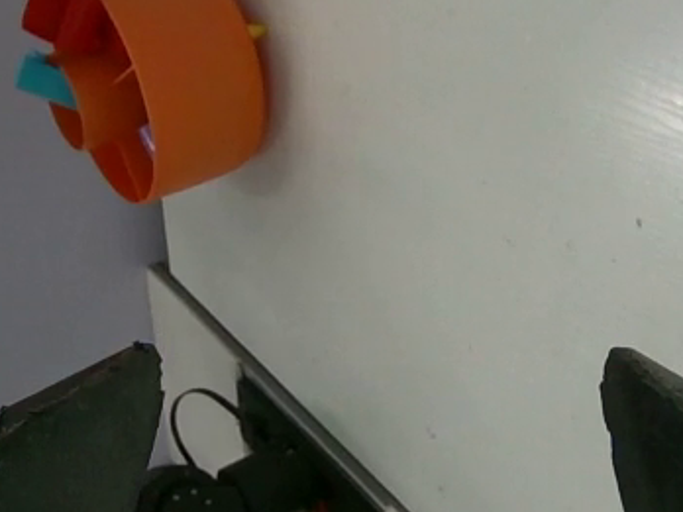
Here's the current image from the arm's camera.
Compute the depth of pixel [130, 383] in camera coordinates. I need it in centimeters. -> 13.7
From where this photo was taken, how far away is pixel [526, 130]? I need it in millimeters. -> 338
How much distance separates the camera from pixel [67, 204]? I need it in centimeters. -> 74.9
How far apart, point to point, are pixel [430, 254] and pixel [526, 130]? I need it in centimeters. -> 10.6
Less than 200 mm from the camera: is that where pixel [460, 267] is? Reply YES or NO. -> NO
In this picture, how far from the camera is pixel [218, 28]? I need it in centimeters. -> 47.5
